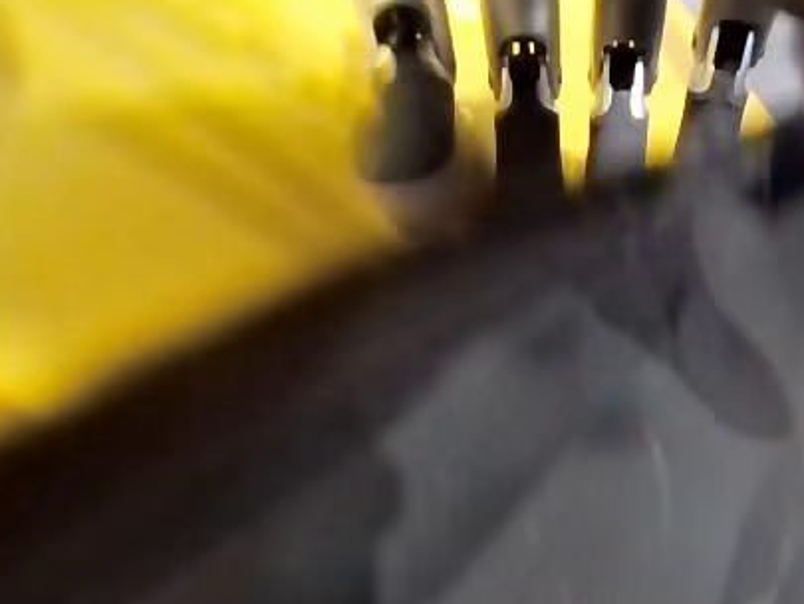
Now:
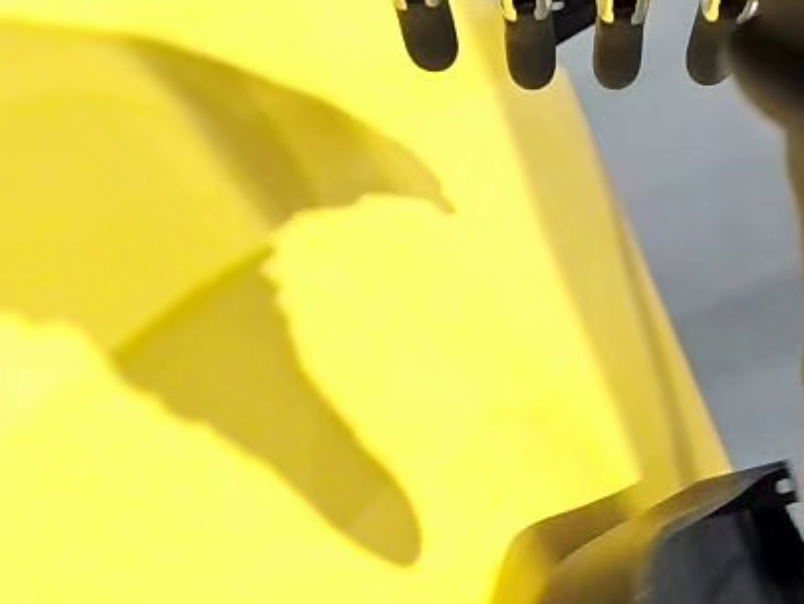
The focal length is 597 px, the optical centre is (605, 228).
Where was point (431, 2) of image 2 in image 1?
moved
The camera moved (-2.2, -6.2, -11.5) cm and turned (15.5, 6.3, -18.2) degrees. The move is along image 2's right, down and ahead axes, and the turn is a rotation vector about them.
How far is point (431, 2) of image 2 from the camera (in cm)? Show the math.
Match in image 1: it moved, so can't triangulate
Estimated depth ≈ 14.3 cm
